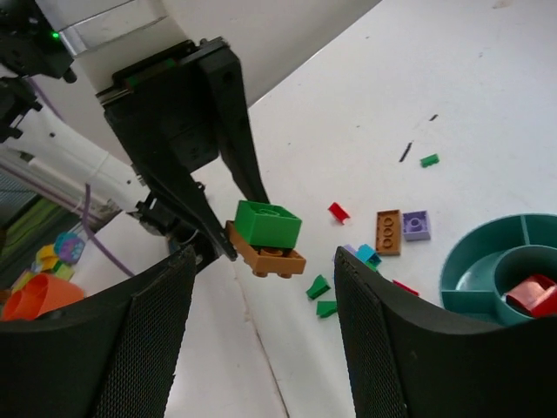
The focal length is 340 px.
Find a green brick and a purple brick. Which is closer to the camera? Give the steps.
Green brick: at (265, 225), depth ~ 20.0 cm
Purple brick: at (416, 228), depth ~ 44.0 cm
Compare the depths: 20.0 < 44.0
Answer: green brick
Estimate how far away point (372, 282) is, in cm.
10.0
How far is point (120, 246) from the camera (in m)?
0.799
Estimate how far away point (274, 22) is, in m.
0.802
